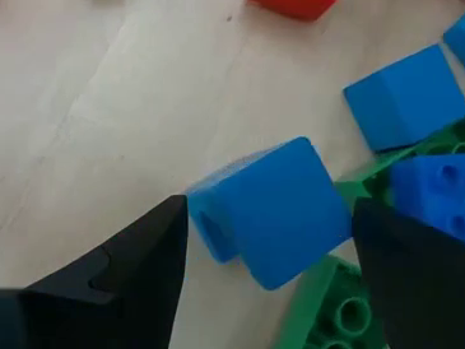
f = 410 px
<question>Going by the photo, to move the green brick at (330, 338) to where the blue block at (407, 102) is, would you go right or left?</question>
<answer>right</answer>
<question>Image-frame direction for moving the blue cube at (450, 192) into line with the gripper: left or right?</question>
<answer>left</answer>
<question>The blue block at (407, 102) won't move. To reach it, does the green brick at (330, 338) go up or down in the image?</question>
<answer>up</answer>
